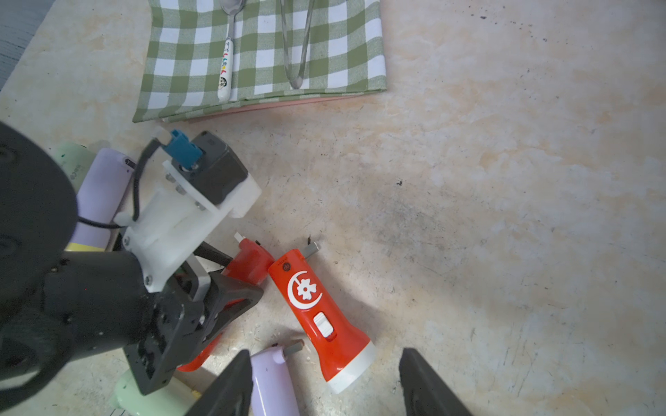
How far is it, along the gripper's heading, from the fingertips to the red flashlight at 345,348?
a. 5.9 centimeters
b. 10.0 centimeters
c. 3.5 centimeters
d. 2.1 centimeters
a. 5.9 centimeters
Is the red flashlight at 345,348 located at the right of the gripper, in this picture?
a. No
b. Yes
b. Yes
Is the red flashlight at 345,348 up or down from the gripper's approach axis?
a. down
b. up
a. down
